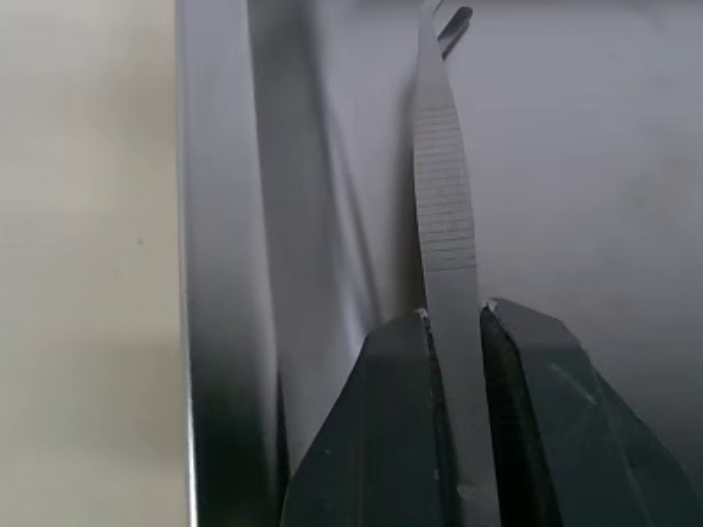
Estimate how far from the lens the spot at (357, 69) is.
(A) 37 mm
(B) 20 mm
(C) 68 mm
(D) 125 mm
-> D
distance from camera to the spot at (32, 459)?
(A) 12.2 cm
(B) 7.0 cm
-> A
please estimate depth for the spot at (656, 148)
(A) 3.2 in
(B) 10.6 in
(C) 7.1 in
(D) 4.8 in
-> D
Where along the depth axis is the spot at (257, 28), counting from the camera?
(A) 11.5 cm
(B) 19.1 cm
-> A
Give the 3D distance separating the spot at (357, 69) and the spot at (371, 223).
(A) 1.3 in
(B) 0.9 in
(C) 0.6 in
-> A
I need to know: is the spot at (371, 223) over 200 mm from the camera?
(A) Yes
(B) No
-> B
